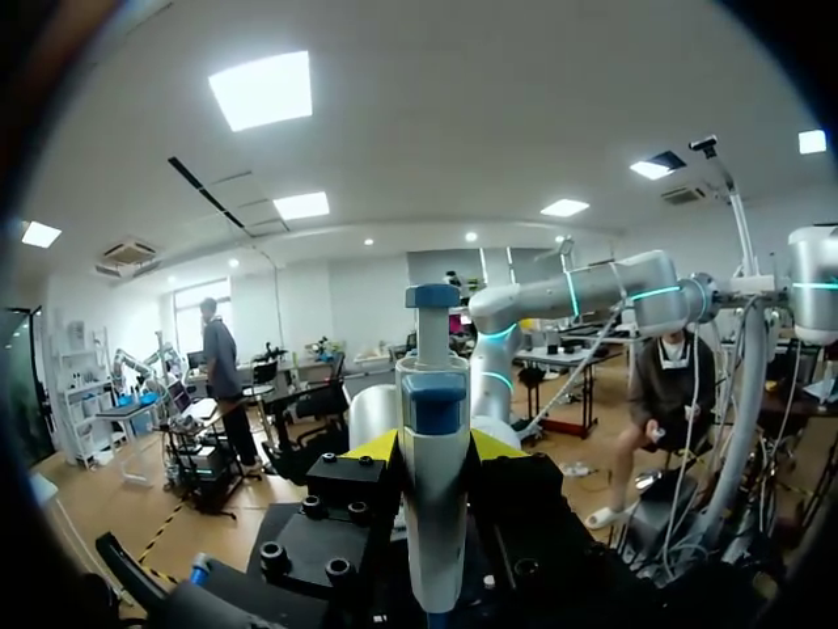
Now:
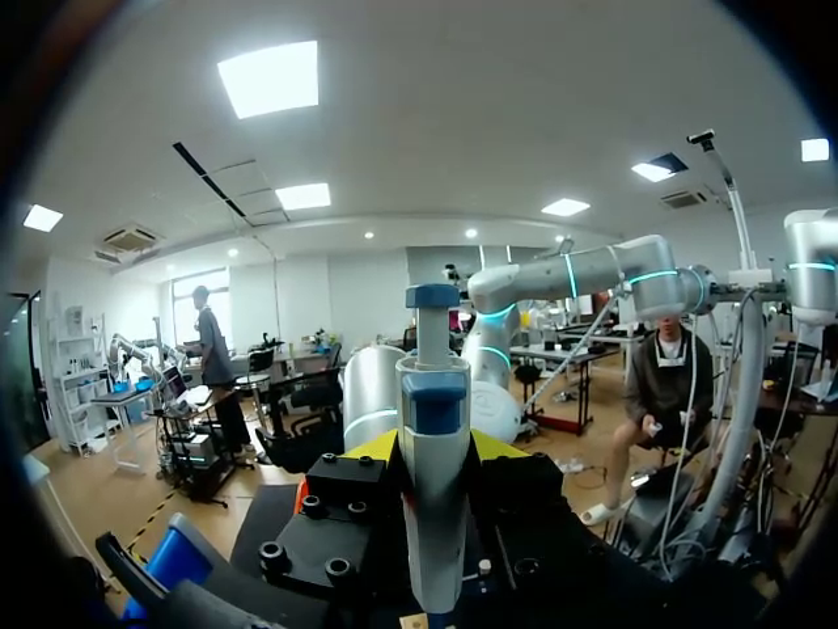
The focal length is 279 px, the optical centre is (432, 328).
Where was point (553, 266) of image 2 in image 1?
[554, 285]
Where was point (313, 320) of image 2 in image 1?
[316, 328]
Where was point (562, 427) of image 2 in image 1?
[566, 430]
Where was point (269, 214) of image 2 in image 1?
[268, 224]
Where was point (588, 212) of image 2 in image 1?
[588, 212]
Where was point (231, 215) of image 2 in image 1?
[229, 226]
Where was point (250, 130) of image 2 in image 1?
[245, 142]
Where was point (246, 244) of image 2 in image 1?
[246, 254]
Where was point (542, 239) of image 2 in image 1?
[543, 239]
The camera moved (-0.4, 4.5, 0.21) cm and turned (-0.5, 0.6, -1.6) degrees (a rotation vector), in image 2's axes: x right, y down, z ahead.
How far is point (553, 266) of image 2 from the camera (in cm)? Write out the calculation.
In image 1: (554, 285)
Lens distortion: too large to triangulate
Depth ~ 55.4 cm
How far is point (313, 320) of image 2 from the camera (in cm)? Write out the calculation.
In image 1: (316, 328)
Lens distortion: small
With the camera's turn undone = (316, 328) rotated by (0.5, -0.6, 1.6) degrees = (313, 322)
Shift in y = 322 - 320 = 2 px, too small to triangulate
Depth ~ 476.9 cm
